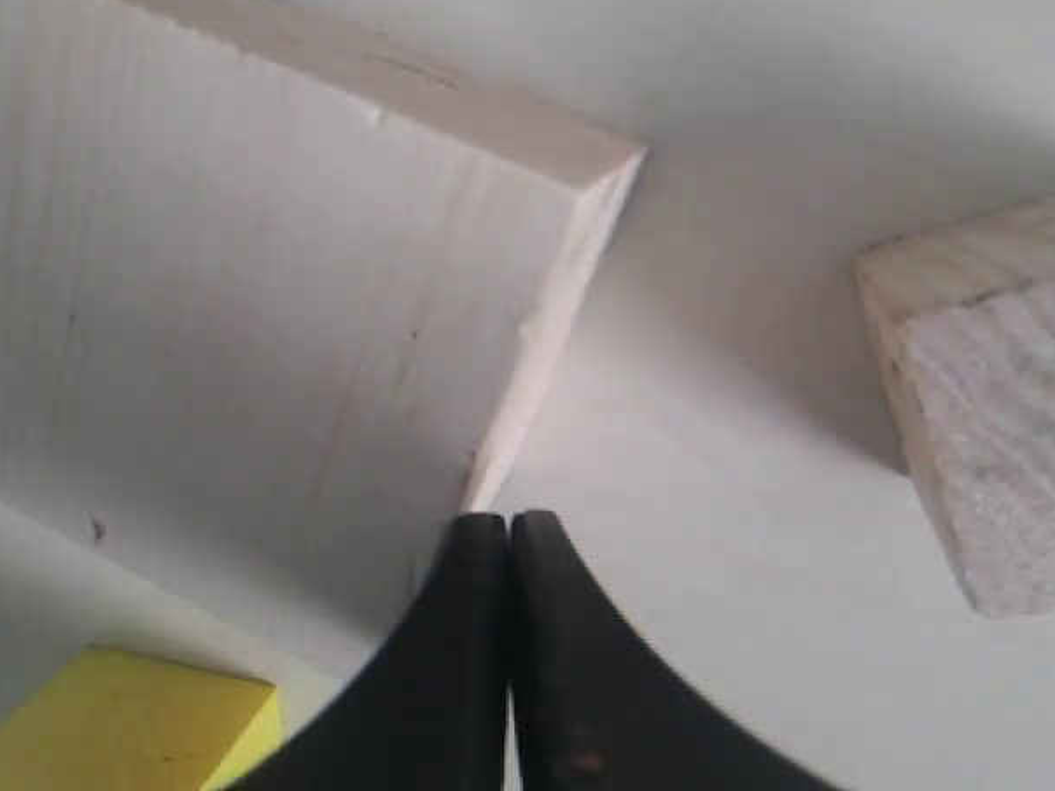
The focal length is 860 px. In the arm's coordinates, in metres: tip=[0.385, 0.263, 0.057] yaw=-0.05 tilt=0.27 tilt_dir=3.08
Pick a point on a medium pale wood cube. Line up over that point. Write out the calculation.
Medium pale wood cube: pixel (977, 426)
Where the gripper would land: (593, 379)
Error right in the picture ≈ 0.061 m
Error up in the picture ≈ 0.022 m, after correcting for the viewing angle (in raw pixels, the point is below the landing spot)
Picture right, in the arm's axes = (cos(yaw), sin(yaw)) = (cos(-0.05), sin(-0.05)) = (0.999, -0.050)
Picture up, in the arm's axes = (-sin(yaw), cos(yaw)) = (0.050, 0.999)
Move = error right × picture right + error up × picture up = 0.061 × (0.999, -0.050) + 0.022 × (0.050, 0.999) = (0.062, 0.019) m
New position = tip + move = (0.385, 0.263) + (0.062, 0.019) = (0.447, 0.282) m
Distance to move = √(0.062² + 0.019²) = 0.065 m
Lined up already (within 0.02 m)? 0.065 ≥ 0.02, so no
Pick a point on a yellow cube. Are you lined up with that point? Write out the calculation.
Yellow cube: pixel (118, 721)
Where the gripper would land: (593, 379)
Error right in the picture ≈ -0.113 m
Error up in the picture ≈ -0.102 m
Picture right, in the arm's axes = (cos(yaw), sin(yaw)) = (cos(-0.05), sin(-0.05)) = (0.999, -0.050)
Picture up, in the arm's axes = (-sin(yaw), cos(yaw)) = (0.050, 0.999)
Move = error right × picture right + error up × picture up = -0.113 × (0.999, -0.050) + (-0.102) × (0.050, 0.999) = (-0.118, -0.096) m
New position = tip + move = (0.385, 0.263) + (-0.118, -0.096) = (0.267, 0.167) m
Distance to move = √((-0.118)² + (-0.096)²) = 0.152 m
Lined up (within 0.02 m)? 0.152 ≥ 0.02, so no
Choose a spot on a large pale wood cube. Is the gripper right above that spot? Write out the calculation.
Large pale wood cube: pixel (275, 286)
Where the gripper would land: (593, 379)
Error right in the picture ≈ -0.033 m
Error up in the picture ≈ 0.039 m
Picture right, in the arm's axes = (cos(yaw), sin(yaw)) = (cos(-0.05), sin(-0.05)) = (0.999, -0.050)
Picture up, in the arm's axes = (-sin(yaw), cos(yaw)) = (0.050, 0.999)
Move = error right × picture right + error up × picture up = -0.033 × (0.999, -0.050) + 0.039 × (0.050, 0.999) = (-0.031, 0.041) m
New position = tip + move = (0.385, 0.263) + (-0.031, 0.041) = (0.354, 0.304) m
Distance to move = √((-0.031)² + 0.041²) = 0.051 m
Lined up (within 0.02 m)? 0.051 ≥ 0.02, so no
